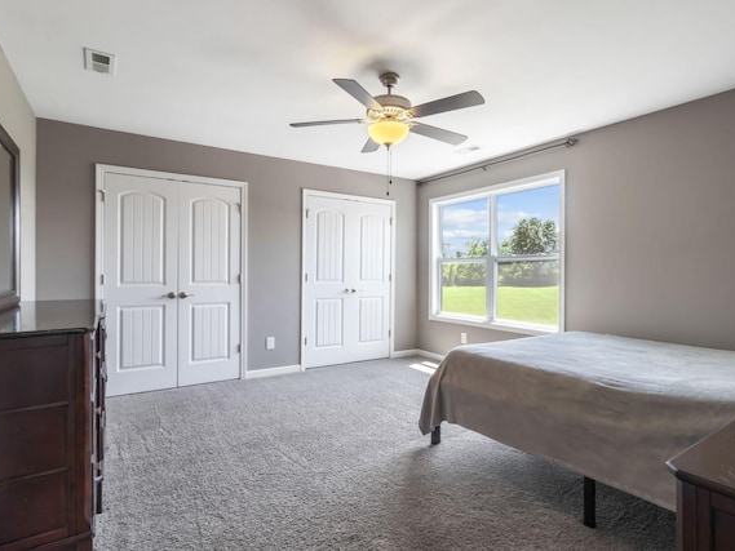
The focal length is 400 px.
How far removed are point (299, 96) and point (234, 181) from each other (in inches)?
62.9

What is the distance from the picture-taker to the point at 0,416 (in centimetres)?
123

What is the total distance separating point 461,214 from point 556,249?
133cm

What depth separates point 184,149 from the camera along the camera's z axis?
3.89 m

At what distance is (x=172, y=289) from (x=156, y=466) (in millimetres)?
1886

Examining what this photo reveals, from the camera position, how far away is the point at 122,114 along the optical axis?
320 cm

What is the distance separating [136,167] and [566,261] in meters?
4.11

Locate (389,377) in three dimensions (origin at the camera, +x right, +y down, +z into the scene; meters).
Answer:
(0.24, 1.11, 4.32)

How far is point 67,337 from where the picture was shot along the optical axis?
1.35 m

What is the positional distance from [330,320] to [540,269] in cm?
239

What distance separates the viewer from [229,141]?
12.7ft

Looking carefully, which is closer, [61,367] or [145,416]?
[61,367]

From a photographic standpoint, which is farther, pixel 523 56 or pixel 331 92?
pixel 331 92

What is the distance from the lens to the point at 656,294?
315 centimetres

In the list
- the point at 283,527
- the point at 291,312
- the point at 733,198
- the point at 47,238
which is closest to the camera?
the point at 283,527

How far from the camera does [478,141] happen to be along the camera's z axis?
12.5 ft

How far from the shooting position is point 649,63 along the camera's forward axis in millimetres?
2420

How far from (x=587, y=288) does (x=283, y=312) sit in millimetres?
3043

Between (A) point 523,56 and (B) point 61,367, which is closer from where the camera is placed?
(B) point 61,367

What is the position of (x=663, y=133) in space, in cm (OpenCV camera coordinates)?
(227, -109, 310)

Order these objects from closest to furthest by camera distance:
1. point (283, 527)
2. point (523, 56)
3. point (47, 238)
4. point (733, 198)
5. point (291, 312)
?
point (283, 527), point (523, 56), point (733, 198), point (47, 238), point (291, 312)

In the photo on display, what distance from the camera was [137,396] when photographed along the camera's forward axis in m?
3.55

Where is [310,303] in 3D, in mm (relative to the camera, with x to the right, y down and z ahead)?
(-665, 331, 4618)
